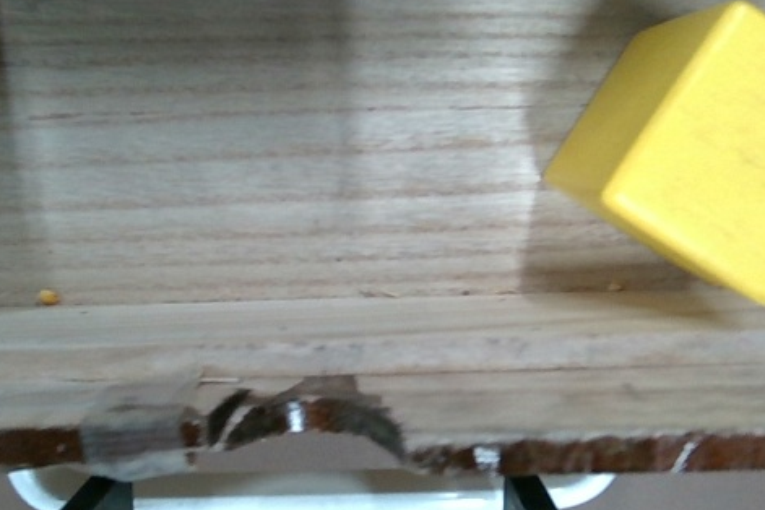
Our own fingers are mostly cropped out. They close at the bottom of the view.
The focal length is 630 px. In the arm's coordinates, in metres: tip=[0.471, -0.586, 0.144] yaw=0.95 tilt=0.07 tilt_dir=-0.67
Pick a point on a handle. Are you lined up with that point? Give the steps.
Handle: at (304, 496)
Going straight down, the gripper lands at: (318, 504)
Error right in the image ≈ -0.003 m
Error up in the image ≈ 0.004 m
Image right, in the arm's axes = (cos(yaw), sin(yaw)) = (cos(0.95), sin(0.95)) = (0.582, 0.813)
Image up, in the arm's axes = (-sin(yaw), cos(yaw)) = (-0.813, 0.582)
Move = error right · image right + error up · image up = -0.003 · (0.582, 0.813) + 0.004 · (-0.813, 0.582) = (-0.005, 0.000) m
Goal = tip + move = (0.471, -0.586) + (-0.005, 0.000) = (0.466, -0.586) m
Length of the move = √((-0.005)² + 0.000²) = 0.005 m
Lined up (within 0.02 m)? 0.005 < 0.02, so yes
